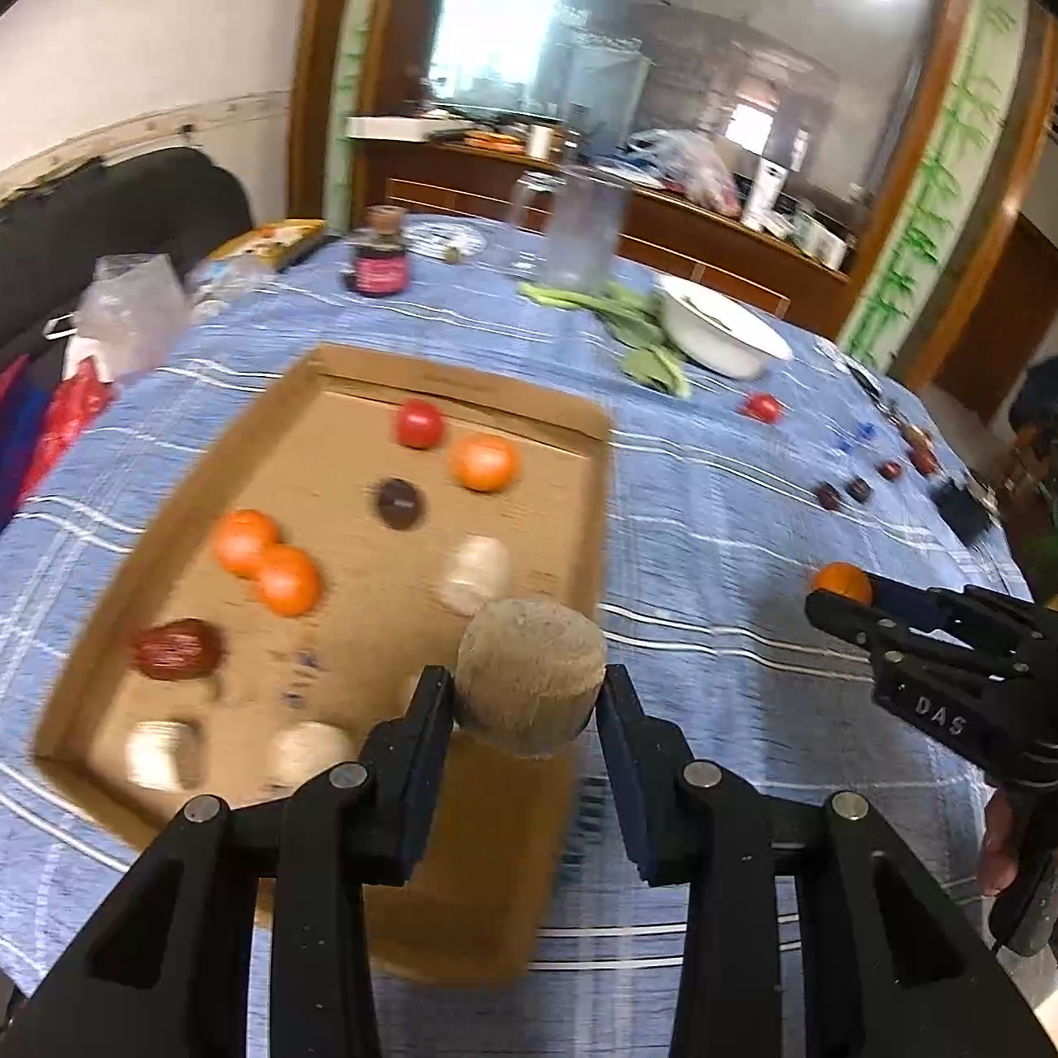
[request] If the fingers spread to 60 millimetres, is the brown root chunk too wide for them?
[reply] No.
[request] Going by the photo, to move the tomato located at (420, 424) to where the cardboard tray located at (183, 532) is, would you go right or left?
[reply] Left.
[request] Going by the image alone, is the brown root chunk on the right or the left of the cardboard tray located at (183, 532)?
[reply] Right.
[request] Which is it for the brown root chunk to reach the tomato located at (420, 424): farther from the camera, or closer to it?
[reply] Farther.
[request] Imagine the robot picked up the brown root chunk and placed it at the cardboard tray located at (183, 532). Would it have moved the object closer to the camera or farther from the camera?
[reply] Farther.
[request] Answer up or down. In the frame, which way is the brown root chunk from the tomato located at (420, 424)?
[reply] Down.
